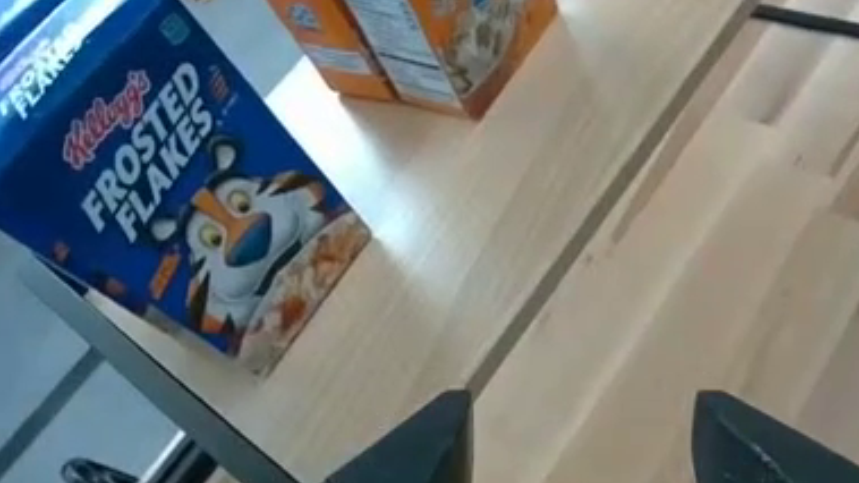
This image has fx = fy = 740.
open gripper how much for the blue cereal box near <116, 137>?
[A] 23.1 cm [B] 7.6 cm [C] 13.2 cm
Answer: [B]
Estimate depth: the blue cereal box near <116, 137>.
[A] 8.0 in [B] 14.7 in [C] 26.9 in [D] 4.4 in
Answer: [A]
